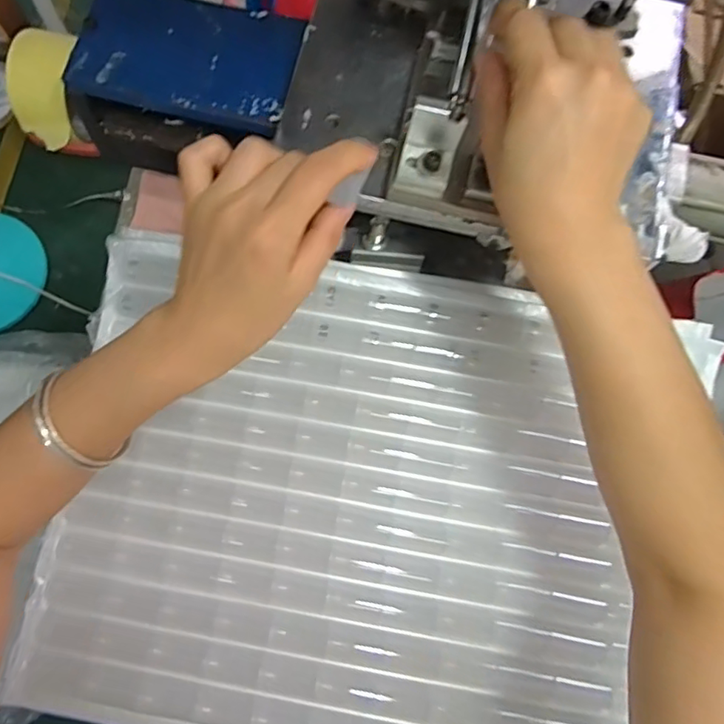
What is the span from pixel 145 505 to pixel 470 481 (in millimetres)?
233

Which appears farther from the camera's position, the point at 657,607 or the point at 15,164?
the point at 15,164

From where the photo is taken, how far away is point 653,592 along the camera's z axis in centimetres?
27.6

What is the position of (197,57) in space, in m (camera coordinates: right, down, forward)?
(-0.123, -0.224, 0.398)

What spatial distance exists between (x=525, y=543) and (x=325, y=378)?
18.1 cm

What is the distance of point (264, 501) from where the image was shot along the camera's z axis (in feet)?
1.24

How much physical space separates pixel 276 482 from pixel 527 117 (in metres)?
0.27

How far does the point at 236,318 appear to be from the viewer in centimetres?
26.2

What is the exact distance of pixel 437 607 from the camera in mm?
380

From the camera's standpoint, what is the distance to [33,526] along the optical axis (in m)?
0.29

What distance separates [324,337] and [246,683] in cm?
24.6

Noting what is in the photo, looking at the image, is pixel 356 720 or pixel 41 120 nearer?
pixel 356 720

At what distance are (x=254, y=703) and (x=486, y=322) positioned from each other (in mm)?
311

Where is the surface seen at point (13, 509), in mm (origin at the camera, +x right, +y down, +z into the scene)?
(-191, 81, 275)

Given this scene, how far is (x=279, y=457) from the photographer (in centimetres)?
38.9

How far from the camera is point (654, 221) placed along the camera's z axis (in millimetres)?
375

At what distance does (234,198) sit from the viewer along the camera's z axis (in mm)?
250

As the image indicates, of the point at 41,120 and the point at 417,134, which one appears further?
the point at 41,120

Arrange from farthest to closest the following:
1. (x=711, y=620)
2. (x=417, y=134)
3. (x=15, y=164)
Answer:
(x=15, y=164), (x=417, y=134), (x=711, y=620)

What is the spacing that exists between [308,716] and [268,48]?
472mm

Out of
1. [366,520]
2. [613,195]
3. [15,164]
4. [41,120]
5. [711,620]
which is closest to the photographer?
[711,620]

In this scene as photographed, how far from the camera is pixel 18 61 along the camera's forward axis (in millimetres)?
419

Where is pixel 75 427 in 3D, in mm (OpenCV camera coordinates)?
(-152, 35, 271)
